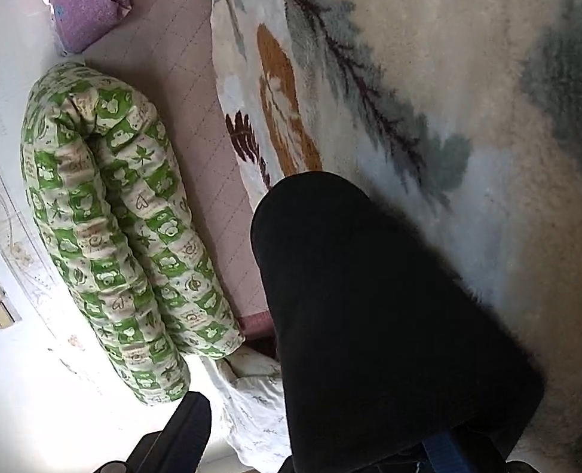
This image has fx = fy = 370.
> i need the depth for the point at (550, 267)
6.2 cm
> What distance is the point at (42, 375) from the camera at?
85.9 cm
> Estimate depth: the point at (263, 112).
29.6 cm
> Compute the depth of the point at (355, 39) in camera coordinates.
11.3 cm
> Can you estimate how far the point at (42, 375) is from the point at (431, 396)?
115.7 cm
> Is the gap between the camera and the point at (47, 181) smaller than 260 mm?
no
